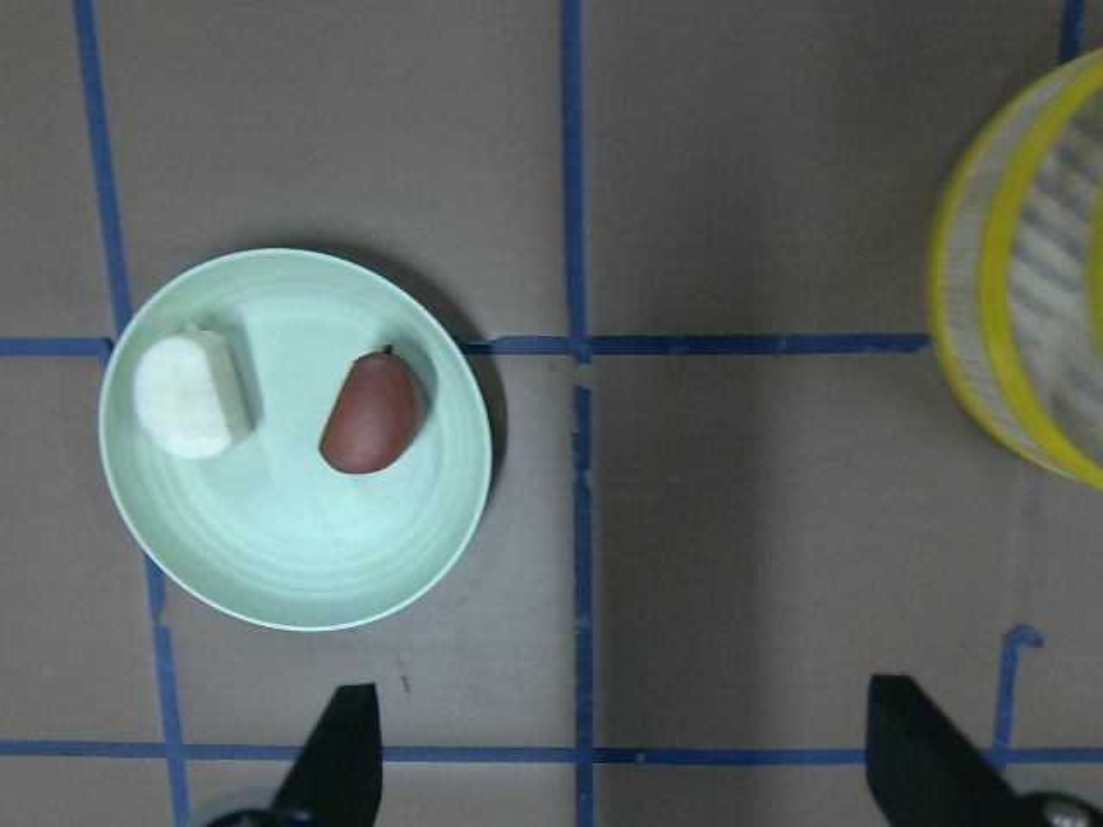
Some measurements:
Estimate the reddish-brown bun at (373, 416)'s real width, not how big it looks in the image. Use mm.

45

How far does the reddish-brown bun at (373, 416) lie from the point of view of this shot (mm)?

395

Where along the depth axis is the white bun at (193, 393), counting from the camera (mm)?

404

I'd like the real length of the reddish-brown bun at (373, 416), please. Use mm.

63

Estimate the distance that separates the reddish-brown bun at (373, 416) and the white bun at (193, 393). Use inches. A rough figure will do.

4

